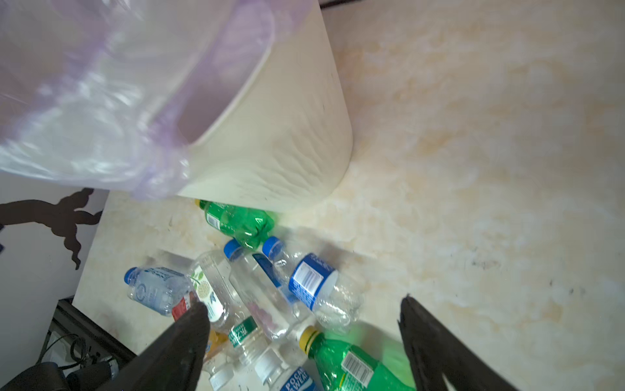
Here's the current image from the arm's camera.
left or right of the jaws: the green bottle at pixel (x=350, y=371)
Right.
How close are the fingertips to the pale blue label at pixel (x=309, y=277), distance-wise?
Roughly 19.0 cm.
Guess how far the green bottle at pixel (x=350, y=371) is from the lens.
Roughly 23.5 cm.
In the gripper's frame of reference, is the green bottle at pixel (x=350, y=371) up or down from the jaws' axis, and how much?
Down by 18.6 cm.
